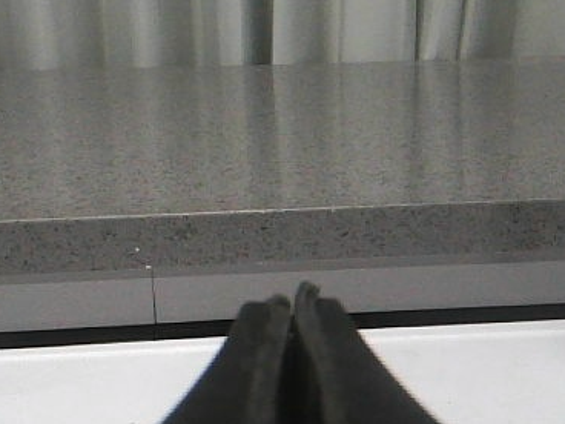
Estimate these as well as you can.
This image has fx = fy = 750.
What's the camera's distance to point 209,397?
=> Point 209,397 lies at roughly 89 mm from the camera.
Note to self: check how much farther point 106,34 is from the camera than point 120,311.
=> The depth of point 106,34 minus the depth of point 120,311 comes out to 573 mm.
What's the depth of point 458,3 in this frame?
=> The depth of point 458,3 is 1095 mm.
